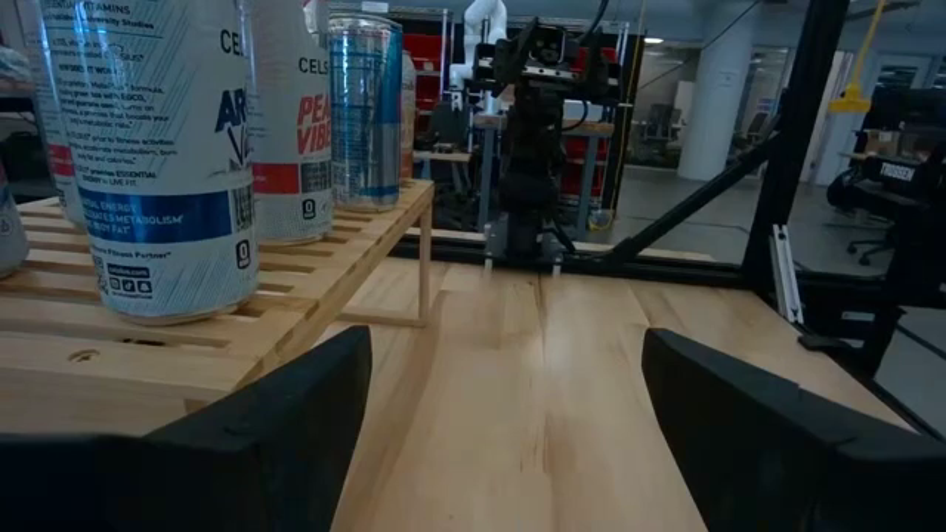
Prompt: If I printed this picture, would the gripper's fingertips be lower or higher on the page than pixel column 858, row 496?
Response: higher

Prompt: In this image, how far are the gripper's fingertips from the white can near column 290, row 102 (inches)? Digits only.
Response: 8

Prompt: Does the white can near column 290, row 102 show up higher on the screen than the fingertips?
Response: yes

